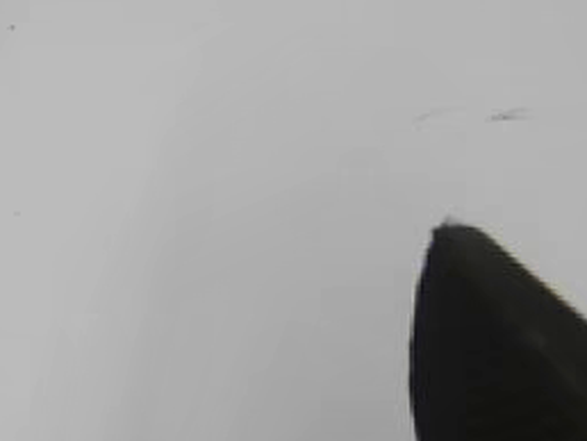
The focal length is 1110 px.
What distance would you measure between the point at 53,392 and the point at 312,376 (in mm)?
78

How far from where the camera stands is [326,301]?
357 mm

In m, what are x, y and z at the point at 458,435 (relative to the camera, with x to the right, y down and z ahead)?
(0.016, 0.020, 0.113)

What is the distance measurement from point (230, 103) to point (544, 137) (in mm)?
108

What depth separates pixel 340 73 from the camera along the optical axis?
39.4 centimetres

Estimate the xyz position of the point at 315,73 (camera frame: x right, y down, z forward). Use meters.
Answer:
(0.008, -0.052, 0.393)

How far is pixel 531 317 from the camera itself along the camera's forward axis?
0.10 meters

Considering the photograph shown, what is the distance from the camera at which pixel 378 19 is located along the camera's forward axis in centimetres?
40.6

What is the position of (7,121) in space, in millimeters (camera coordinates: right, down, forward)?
(-96, -33, 369)

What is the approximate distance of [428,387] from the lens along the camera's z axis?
0.12m

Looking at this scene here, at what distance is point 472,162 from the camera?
38.5cm

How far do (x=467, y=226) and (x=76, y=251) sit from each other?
0.418 feet

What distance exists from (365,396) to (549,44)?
0.493 ft

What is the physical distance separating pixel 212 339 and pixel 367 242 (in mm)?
60

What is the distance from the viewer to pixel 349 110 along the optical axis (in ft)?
1.27

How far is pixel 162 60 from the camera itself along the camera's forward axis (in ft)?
1.27

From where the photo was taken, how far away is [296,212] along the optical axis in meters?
0.37

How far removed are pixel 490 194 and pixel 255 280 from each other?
8.5 centimetres
